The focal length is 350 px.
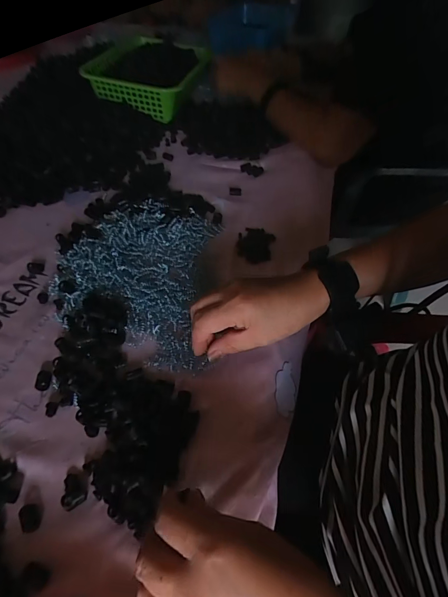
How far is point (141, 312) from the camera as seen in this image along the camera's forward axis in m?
0.43

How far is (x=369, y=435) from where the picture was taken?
1.051 feet

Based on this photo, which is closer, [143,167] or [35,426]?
[35,426]

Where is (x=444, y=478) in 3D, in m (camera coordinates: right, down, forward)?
(0.157, 0.129, 0.247)

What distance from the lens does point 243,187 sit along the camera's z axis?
593 mm

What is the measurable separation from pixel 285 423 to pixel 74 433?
0.712 feet

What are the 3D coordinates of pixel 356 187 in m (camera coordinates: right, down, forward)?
(0.254, -0.213, 0.664)

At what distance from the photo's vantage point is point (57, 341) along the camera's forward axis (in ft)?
1.31

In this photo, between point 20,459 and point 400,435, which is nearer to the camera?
point 400,435

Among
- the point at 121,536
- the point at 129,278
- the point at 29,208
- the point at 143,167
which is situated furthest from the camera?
the point at 143,167

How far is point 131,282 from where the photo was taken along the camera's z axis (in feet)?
1.49

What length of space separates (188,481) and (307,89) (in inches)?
30.01

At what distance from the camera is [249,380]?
0.38 metres

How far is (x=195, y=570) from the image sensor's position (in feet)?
0.67

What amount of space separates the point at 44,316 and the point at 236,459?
0.940 ft

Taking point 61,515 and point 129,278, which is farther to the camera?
point 129,278

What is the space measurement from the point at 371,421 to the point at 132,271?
0.34 m

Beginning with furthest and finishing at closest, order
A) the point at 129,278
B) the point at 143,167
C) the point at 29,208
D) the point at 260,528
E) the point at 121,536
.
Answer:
the point at 143,167
the point at 29,208
the point at 129,278
the point at 121,536
the point at 260,528

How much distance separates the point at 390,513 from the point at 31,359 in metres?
0.38

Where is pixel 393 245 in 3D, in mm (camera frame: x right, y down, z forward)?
(176, -55, 359)

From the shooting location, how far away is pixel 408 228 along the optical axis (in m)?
0.37

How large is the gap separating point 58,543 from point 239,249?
0.38 meters

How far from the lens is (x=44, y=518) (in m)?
0.30
